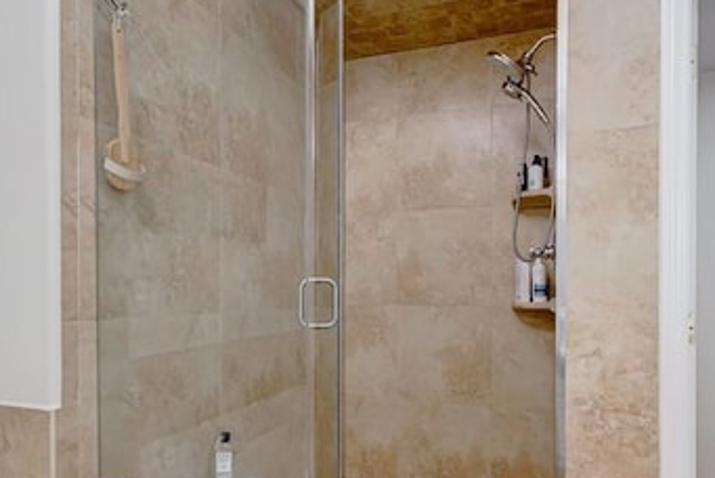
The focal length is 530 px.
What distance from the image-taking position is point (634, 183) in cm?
133

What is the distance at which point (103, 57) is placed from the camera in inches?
59.1

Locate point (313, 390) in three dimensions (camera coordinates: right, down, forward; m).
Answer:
(-0.11, 0.40, 1.35)

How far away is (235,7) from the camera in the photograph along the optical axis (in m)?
1.60

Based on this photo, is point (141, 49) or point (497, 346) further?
point (497, 346)

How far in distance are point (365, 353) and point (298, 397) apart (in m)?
1.30

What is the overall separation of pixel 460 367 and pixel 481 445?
1.23 feet

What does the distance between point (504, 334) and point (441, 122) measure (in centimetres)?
105

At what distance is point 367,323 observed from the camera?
266 centimetres

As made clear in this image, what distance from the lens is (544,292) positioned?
2.25 metres

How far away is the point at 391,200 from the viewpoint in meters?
2.67

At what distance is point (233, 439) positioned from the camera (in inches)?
56.4

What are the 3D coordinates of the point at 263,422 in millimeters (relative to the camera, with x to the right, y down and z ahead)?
(-247, 504, 1423)

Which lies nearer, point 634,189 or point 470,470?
point 634,189

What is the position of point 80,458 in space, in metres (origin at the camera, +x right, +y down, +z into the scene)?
(-0.67, 0.55, 1.33)

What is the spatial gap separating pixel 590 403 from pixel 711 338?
1325 millimetres

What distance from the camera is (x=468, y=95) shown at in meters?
2.56

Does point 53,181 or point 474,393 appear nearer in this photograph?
point 53,181

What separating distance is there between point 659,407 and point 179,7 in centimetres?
166

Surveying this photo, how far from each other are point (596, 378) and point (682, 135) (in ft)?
2.14

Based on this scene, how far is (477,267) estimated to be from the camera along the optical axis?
8.10ft
